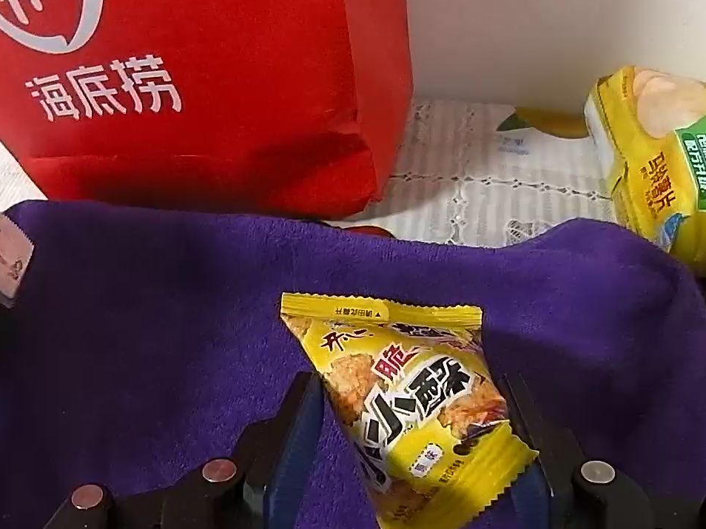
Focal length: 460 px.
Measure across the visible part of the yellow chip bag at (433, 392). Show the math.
Physical size ≈ 3.6 cm
Edges: (343, 429), (488, 371)
Size in pixels = √((488 - 343)² + (429 - 371)²) = 156 px
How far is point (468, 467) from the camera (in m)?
0.083
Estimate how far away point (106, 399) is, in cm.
15.9
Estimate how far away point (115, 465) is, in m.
0.145
